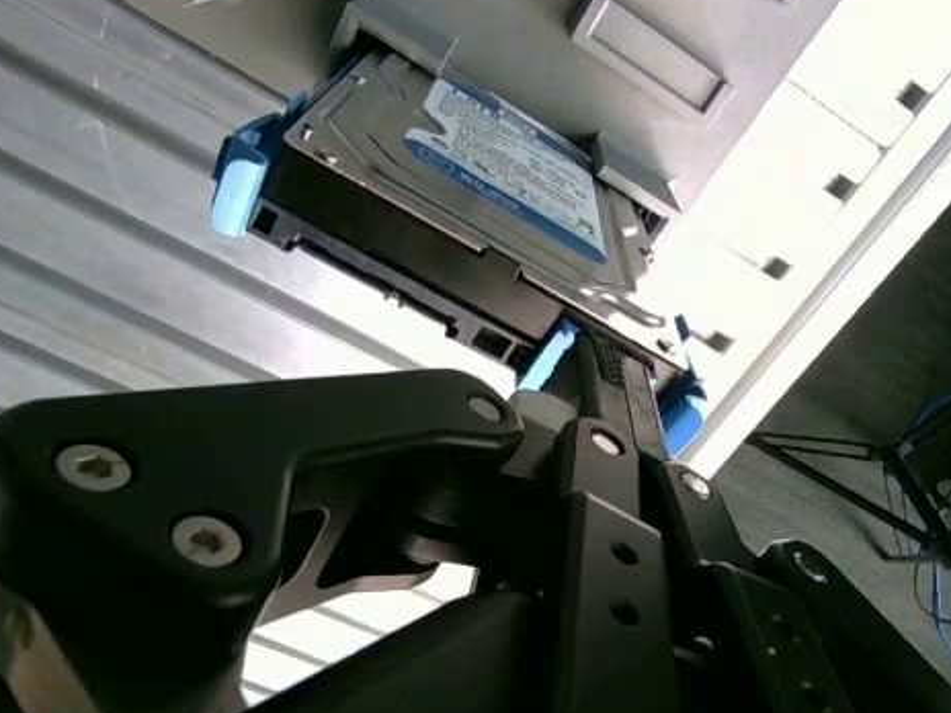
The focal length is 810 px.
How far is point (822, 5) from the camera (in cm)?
27.6
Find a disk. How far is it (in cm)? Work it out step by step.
Location: (503, 158)
Edge pixels: (327, 90), (647, 265)
Size in the image = √((647 − 327)² + (265 − 90)²) = 365 px
Actual size ≈ 9.5 cm
Distance = focal length × actual size ÷ size in the image = 810 × 9.5 ÷ 365 = 21.1 cm
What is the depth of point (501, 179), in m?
0.212
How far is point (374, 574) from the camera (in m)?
0.110
